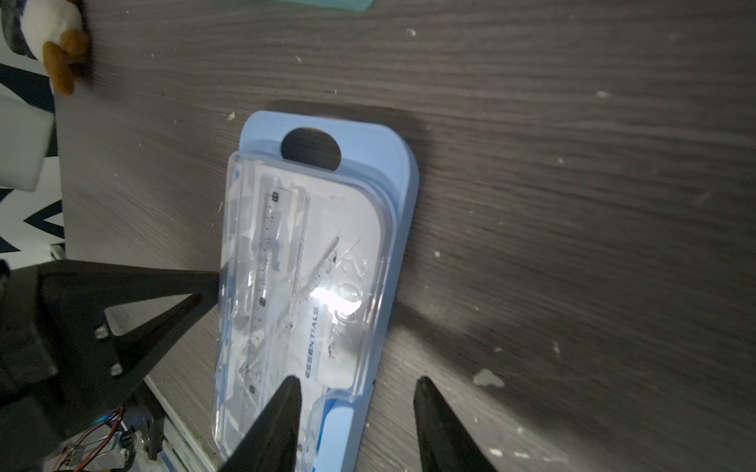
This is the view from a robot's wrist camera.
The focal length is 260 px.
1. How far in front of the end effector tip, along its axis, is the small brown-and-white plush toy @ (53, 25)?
Approximately 0.262 m
